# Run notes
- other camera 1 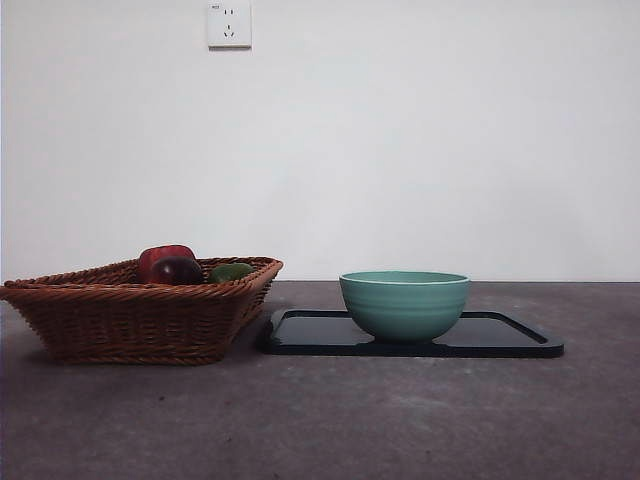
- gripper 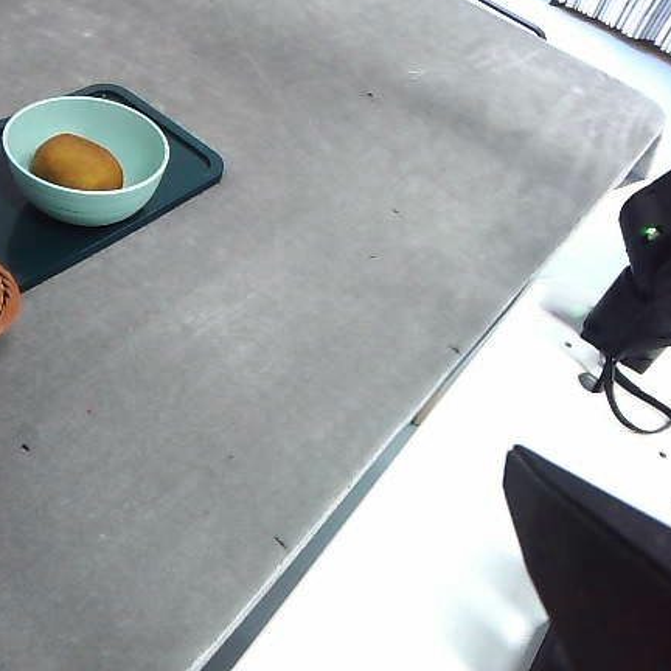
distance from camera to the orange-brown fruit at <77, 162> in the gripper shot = 52.8 cm.
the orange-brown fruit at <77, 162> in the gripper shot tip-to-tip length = 6.9 cm.
